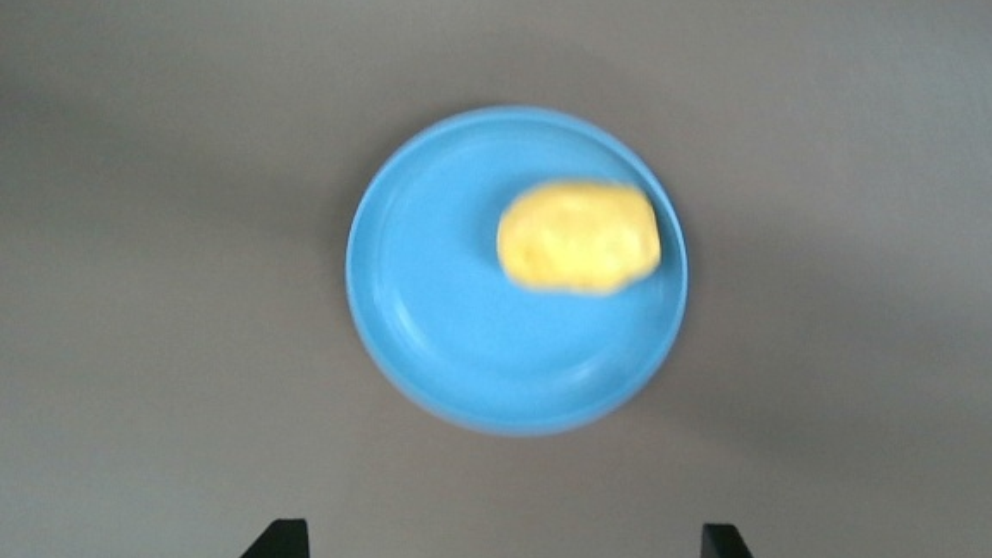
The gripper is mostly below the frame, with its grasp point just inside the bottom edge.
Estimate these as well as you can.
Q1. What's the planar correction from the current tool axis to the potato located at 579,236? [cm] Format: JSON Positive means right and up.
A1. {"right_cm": 2.5, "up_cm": 6.8}

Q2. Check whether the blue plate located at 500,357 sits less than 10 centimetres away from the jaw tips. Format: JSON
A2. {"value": false}

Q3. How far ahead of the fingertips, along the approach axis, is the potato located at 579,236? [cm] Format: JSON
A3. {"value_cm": 19.3}

